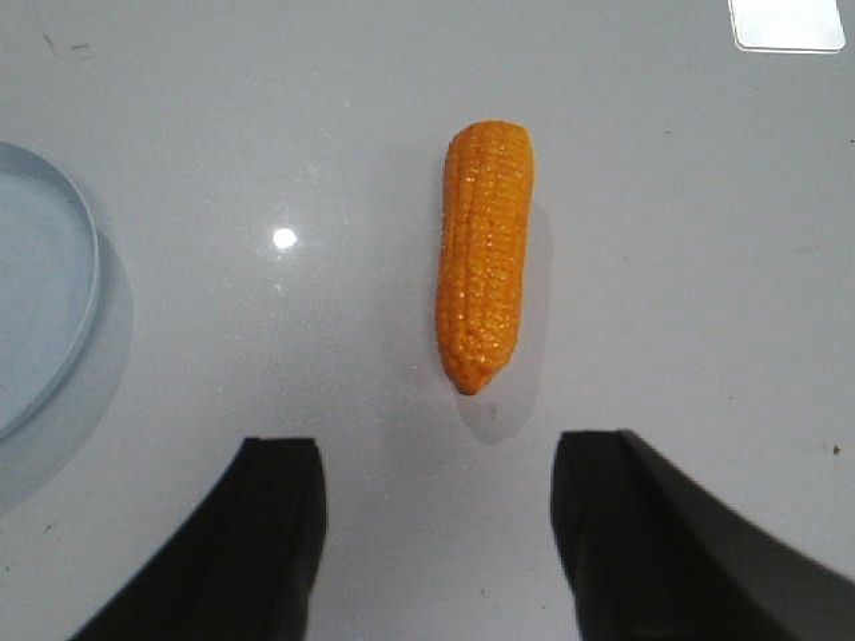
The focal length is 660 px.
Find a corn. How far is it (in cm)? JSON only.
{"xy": [488, 183], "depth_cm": 30.2}
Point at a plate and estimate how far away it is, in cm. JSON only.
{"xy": [48, 239], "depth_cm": 34.5}
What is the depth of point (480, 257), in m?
0.289
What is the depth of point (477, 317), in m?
0.282
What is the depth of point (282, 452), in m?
0.104
